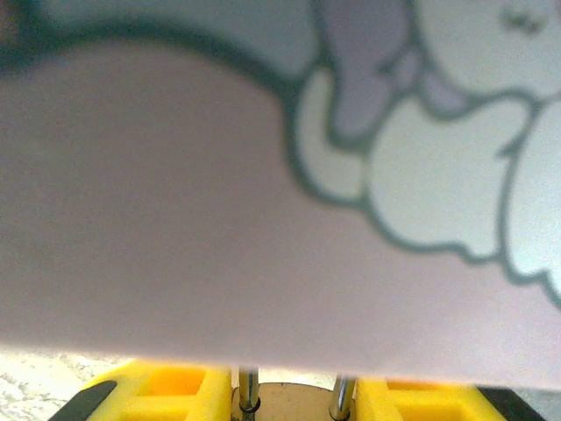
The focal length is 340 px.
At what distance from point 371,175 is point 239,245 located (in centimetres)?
2.1

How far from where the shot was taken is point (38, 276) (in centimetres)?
4.9

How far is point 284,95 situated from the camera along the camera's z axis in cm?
4.4

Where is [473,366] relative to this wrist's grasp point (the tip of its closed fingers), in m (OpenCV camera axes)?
(0.030, -0.009, -0.037)

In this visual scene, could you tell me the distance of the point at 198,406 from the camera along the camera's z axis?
2.18 inches

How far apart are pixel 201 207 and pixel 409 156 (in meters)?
0.03

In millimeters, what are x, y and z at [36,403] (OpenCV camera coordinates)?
(-71, 57, 100)

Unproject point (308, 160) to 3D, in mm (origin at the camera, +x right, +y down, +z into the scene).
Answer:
(4, -7, 46)

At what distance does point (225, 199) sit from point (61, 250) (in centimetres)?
2.4

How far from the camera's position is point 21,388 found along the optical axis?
0.10 metres

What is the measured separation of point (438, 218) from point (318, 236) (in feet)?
0.06

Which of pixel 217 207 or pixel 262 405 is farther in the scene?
pixel 262 405

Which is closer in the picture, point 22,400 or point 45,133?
point 45,133

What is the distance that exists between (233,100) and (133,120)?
0.044ft

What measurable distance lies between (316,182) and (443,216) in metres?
0.02

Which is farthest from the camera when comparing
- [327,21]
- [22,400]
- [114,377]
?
[22,400]

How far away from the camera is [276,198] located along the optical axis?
1.87 inches

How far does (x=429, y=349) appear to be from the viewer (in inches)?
2.19

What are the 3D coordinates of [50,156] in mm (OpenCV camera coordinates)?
(-30, -7, 45)

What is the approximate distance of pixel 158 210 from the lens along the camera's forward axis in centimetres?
4.7

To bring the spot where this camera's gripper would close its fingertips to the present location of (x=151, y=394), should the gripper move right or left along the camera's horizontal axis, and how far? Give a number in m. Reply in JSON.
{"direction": "left", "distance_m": 0.025}

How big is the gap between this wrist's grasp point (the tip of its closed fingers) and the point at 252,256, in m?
0.05

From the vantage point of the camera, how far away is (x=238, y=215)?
0.05 metres

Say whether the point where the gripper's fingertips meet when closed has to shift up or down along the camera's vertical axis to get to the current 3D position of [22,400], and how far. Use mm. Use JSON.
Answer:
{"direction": "down", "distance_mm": 20}

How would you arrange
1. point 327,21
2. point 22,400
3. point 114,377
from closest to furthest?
point 327,21
point 114,377
point 22,400

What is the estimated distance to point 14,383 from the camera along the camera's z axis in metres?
0.10

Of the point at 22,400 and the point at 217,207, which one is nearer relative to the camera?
the point at 217,207
